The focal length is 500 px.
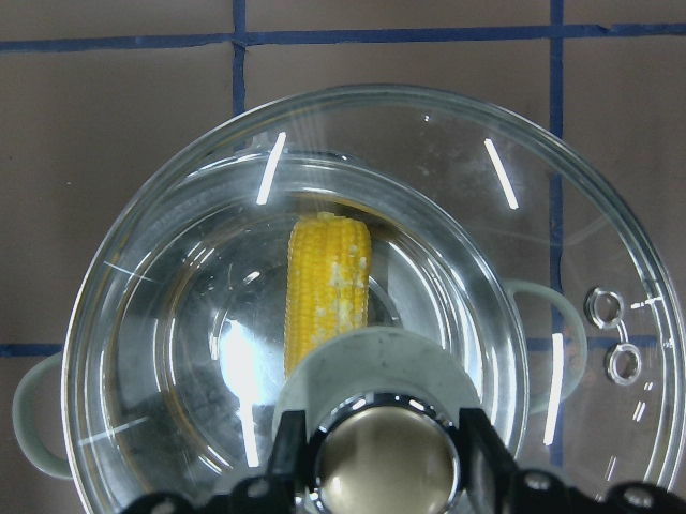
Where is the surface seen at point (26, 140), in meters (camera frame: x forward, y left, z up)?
(0.387, 0.248, 0.091)

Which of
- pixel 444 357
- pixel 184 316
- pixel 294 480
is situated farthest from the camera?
pixel 184 316

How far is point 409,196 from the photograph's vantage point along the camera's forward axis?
0.247 meters

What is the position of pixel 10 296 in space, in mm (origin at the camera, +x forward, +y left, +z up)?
(391, 264, -31)

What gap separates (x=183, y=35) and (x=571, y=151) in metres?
0.313

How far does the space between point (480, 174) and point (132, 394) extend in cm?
26.2

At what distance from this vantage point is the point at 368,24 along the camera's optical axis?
0.377 meters

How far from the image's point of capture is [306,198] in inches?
10.20

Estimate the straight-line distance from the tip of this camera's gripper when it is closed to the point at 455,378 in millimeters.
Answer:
30

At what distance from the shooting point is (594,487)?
1.237 ft

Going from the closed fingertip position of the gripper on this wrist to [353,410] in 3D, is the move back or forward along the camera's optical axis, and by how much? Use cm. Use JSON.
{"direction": "back", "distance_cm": 2.2}

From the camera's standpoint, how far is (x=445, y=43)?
37.6 centimetres

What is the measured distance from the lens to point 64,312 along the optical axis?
39.0 cm

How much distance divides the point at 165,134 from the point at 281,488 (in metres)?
0.333

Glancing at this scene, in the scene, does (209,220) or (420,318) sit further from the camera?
(420,318)

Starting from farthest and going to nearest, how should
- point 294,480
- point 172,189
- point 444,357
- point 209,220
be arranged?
point 209,220 → point 172,189 → point 444,357 → point 294,480

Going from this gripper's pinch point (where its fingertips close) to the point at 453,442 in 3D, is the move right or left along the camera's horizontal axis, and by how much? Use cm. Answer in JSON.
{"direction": "right", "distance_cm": 1.8}

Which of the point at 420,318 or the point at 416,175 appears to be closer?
the point at 420,318

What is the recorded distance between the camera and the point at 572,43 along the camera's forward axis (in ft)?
1.225

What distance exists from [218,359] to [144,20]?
10.54 inches

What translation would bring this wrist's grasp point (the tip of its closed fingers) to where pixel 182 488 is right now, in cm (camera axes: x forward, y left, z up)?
(6.1, 8.4, -4.5)

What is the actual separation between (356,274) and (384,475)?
0.546 ft

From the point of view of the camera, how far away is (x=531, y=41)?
1.227 feet

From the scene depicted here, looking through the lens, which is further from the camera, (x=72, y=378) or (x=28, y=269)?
(x=28, y=269)

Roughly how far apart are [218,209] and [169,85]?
0.671 ft

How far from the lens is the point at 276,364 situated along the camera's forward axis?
12.21 inches

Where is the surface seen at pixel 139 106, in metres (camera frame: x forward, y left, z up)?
(0.383, 0.158, 0.116)
